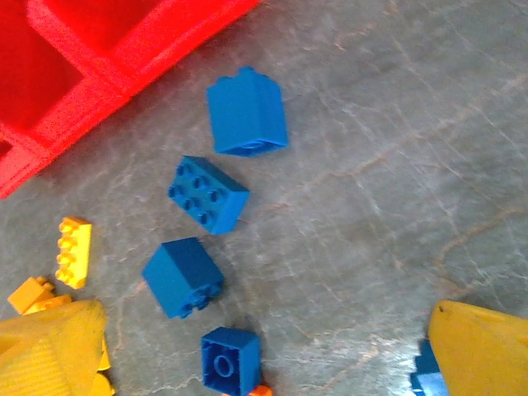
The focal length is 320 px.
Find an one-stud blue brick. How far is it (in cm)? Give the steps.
Position in the image: (229, 350)
Edges: (202, 361), (260, 361)
Apparent size = 260 − 202 = 58 px
Real size ≈ 3.7 cm
Distance from the camera = focal length × real size / apparent size = 320 × 3.7 / 58 = 20.4 cm
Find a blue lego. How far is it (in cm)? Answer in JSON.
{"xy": [246, 109], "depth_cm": 17.0}
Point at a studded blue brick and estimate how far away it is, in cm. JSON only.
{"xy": [427, 383], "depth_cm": 12.8}
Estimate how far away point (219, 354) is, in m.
0.21
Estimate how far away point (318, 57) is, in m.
0.18
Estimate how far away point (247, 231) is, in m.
0.21
